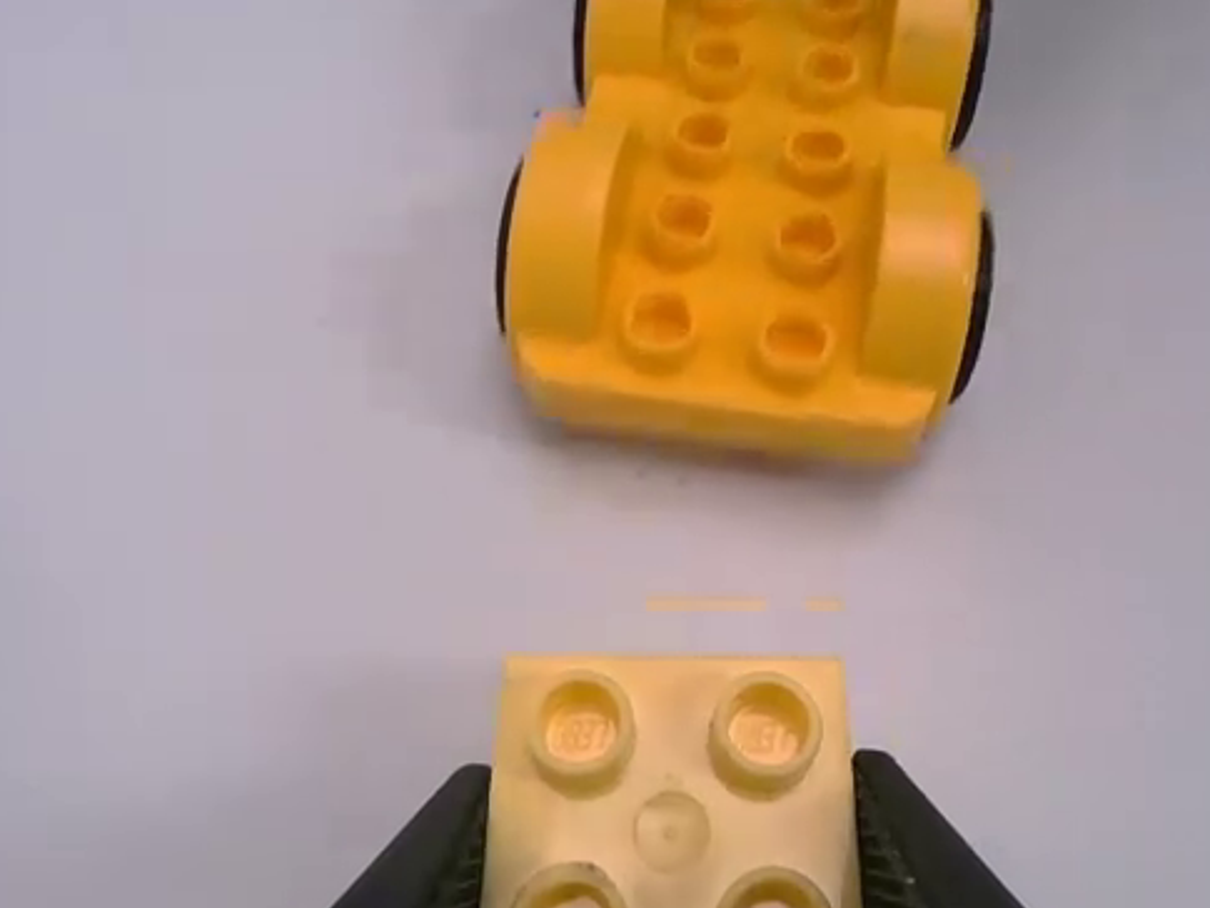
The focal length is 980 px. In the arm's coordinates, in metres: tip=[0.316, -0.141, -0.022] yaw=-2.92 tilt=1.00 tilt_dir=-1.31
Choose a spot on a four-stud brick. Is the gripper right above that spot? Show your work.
Four-stud brick: at (672, 834)
Going straight down, the gripper lands at: (672, 814)
Offset right in the picture ≈ 0.000 m
Offset up in the picture ≈ -0.003 m
Picture right, in the arm's axes = (cos(yaw), sin(yaw)) = (cos(-2.92), sin(-2.92)) = (-0.976, -0.220)
Picture up, in the arm's axes = (-sin(yaw), cos(yaw)) = (0.220, -0.976)
Move = offset right · picture right + offset up · picture up = 0.000 · (-0.976, -0.220) + (-0.003) · (0.220, -0.976) = (-0.001, 0.003) m
Target = tip + move = (0.316, -0.141) + (-0.001, 0.003) = (0.315, -0.138) m
Distance to move = √((-0.001)² + 0.003²) = 0.003 m
Lined up (within 0.02 m)? 0.003 < 0.02, so yes
